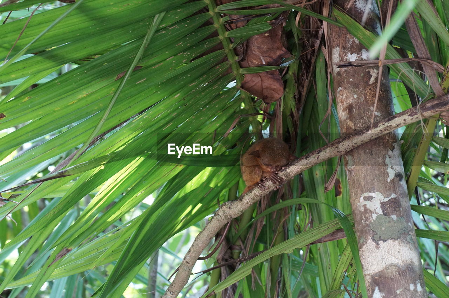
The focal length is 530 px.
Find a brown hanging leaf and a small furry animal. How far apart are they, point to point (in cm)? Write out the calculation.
Brown hanging leaf: at (265, 57), depth ≈ 87.4 cm
Small furry animal: at (264, 162), depth ≈ 90.1 cm
Difference in the image plane ≈ 17.4 cm
Depth difference = 90.1 - 87.4 = 2.7 cm
Straight-line distance = √(difference in the image plane² + depth difference²) = √(17.4² + 2.7²) = 17.6 cm
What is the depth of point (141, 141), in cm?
81.6
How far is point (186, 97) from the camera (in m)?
0.848
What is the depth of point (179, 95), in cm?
83.8
